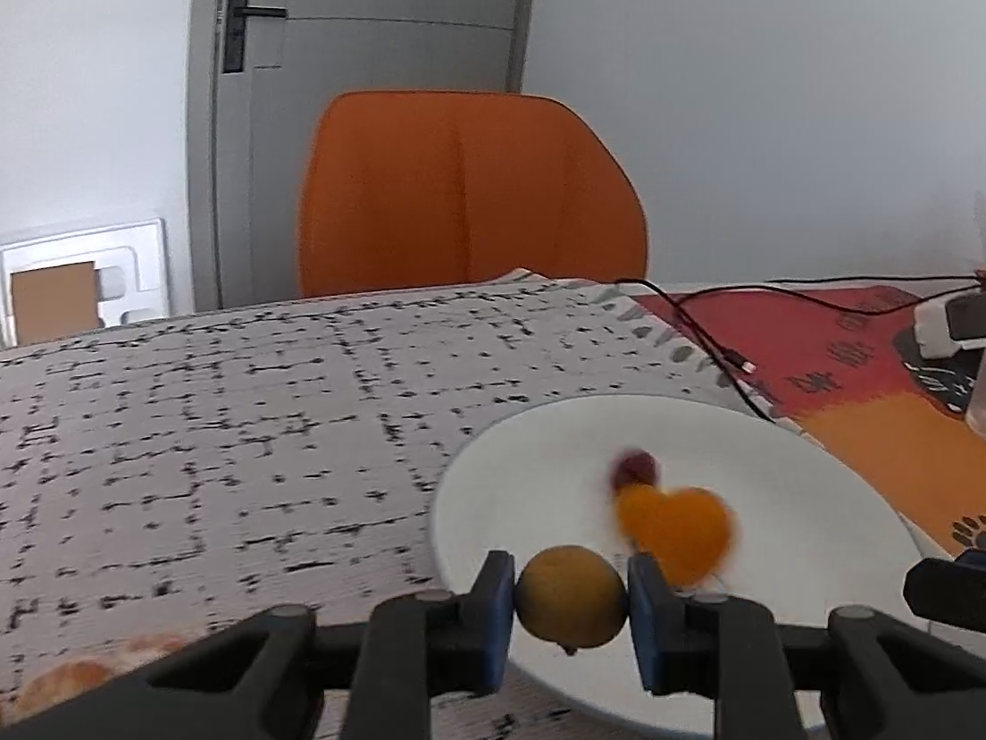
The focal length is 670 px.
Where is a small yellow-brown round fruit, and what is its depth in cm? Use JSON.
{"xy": [572, 597], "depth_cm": 13.1}
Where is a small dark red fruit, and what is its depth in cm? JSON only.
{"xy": [635, 467], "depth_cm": 30.7}
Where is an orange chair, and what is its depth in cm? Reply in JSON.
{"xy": [469, 197], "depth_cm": 81.0}
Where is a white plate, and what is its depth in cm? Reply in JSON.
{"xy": [760, 439], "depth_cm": 33.1}
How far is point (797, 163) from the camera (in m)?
0.97
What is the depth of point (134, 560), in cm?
23.3
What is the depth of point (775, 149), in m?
1.00
